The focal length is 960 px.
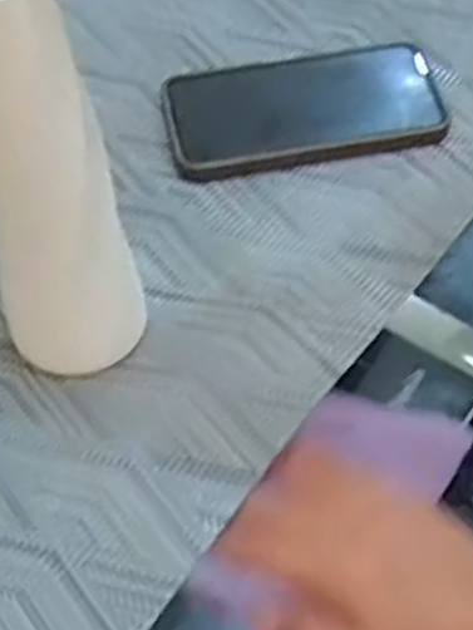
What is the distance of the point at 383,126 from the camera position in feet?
1.934

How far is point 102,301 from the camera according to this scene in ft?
1.480

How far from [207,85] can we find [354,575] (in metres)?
0.322

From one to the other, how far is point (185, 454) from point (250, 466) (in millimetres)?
32

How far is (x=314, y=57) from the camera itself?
0.625m

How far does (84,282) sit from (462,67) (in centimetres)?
31.2

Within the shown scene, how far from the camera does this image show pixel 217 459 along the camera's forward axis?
0.448 meters

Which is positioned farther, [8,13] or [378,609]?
[378,609]

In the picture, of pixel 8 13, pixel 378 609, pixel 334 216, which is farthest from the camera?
pixel 334 216

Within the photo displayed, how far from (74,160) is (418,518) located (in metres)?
0.217

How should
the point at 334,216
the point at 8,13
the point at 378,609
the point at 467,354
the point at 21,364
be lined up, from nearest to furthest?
the point at 8,13
the point at 378,609
the point at 21,364
the point at 334,216
the point at 467,354

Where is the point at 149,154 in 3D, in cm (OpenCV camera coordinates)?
(-5.2, -9.5, 58.2)

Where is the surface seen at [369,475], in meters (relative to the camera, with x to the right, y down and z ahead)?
(0.063, 0.075, 0.449)

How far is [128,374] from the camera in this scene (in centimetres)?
48.8

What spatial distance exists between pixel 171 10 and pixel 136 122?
0.106 meters

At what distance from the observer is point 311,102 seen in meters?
0.603

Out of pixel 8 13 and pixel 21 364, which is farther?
pixel 21 364

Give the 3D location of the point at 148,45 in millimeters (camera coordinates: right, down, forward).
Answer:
(-57, -175, 639)

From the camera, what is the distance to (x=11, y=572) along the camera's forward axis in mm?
426

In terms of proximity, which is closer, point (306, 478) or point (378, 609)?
point (378, 609)

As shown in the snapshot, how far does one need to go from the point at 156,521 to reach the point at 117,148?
0.251m

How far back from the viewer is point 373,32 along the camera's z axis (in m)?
0.643

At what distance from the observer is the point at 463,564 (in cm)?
41.0
